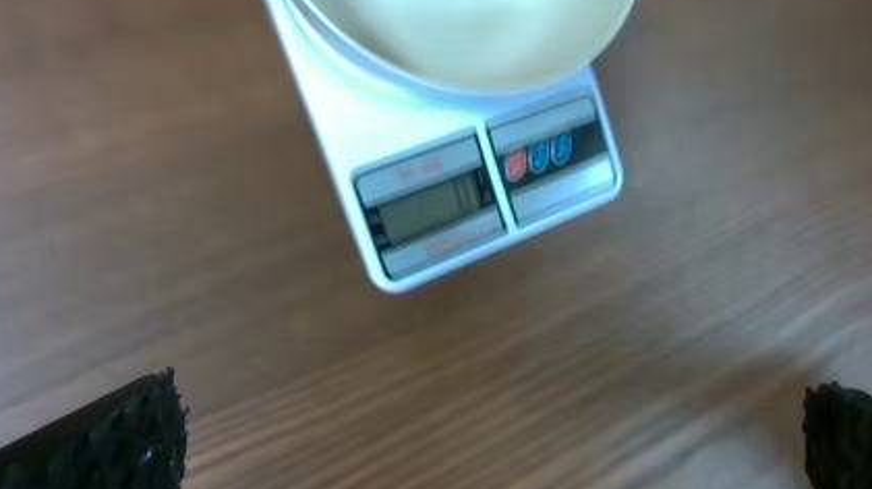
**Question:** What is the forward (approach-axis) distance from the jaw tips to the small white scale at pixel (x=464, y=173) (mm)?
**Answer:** 236 millimeters.

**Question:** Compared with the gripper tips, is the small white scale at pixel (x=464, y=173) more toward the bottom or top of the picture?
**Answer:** Top.

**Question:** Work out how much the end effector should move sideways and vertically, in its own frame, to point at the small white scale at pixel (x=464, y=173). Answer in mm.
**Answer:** Left 23 millimeters and down 76 millimeters.

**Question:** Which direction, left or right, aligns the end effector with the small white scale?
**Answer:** Left.

